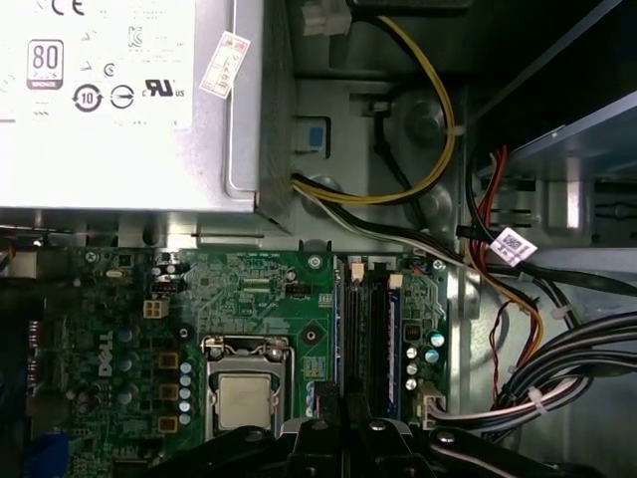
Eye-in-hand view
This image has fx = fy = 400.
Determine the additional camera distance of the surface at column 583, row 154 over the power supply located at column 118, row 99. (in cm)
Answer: 8.5 cm
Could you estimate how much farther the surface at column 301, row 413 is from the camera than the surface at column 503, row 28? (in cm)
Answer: 5.8 cm
